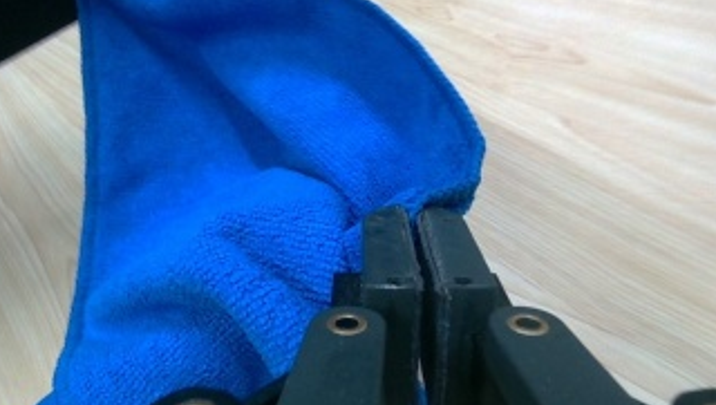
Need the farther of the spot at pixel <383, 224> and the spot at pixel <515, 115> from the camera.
The spot at pixel <515, 115>.

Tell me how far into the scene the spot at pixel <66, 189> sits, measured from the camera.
31.0 cm.

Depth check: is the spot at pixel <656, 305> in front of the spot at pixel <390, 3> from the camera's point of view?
Yes.

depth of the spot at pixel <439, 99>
15.3 cm.

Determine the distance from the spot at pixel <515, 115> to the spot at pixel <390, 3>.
16.0 cm.

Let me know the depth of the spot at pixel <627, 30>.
29.7 cm.

